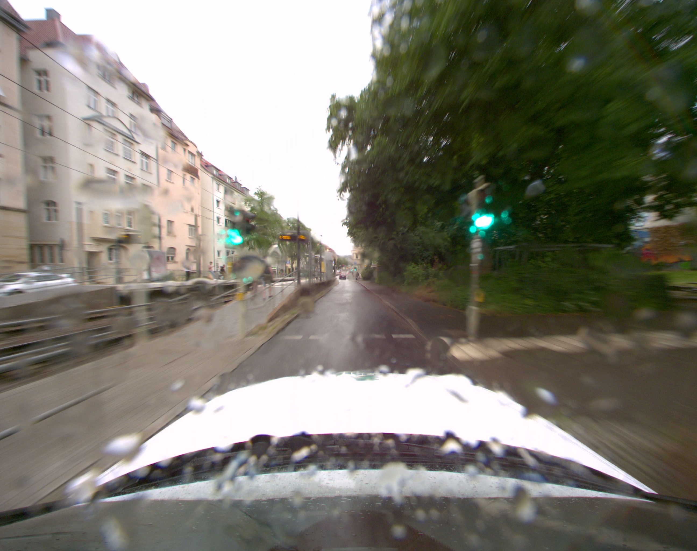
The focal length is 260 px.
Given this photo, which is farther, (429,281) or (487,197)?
(429,281)

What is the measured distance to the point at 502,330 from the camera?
21.3ft

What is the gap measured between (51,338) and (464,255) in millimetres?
13088

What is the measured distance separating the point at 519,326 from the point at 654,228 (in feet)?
112

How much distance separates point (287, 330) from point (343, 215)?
7.50m

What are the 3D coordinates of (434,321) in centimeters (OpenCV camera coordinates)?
(241, 141, 776)

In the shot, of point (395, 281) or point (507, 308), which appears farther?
point (395, 281)

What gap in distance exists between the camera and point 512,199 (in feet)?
27.3

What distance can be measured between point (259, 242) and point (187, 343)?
158 feet

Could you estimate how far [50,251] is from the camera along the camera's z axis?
21.3 meters

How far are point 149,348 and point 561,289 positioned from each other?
445 inches

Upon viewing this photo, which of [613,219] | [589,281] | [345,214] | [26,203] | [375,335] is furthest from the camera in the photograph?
[26,203]

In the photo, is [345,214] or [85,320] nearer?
[85,320]

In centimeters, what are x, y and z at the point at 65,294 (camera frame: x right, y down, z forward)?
(-1204, 85, 1090)

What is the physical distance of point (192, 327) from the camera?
279 inches

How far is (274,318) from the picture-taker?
8372 millimetres

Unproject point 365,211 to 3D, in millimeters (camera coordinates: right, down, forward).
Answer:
(472, -2418, 10318)

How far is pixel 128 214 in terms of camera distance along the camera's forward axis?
1024 inches

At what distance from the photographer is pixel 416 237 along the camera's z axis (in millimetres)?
21610

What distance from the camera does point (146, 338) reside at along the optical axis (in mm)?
6721

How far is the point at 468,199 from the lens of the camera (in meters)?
5.73

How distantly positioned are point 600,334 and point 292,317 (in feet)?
26.3

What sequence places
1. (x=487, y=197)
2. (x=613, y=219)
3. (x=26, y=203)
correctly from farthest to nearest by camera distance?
(x=26, y=203) → (x=613, y=219) → (x=487, y=197)
